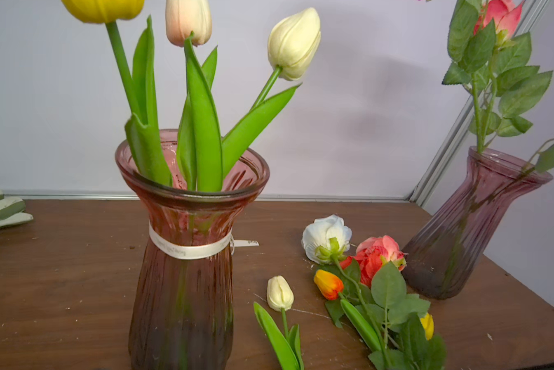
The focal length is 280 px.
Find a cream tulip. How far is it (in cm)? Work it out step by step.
Location: (187, 1)
Edges: (165, 7), (208, 4)
Apparent size = √((208 - 165)² + (7 - 4)²) = 43 px
Actual size ≈ 3.0 cm
Depth = focal length · actual size / apparent size = 280 · 3.0 / 43 = 19.5 cm
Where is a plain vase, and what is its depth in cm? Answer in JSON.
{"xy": [445, 248], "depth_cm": 43.0}
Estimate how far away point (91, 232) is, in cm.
42.6
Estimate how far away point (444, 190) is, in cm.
72.1
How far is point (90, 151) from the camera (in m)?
0.488
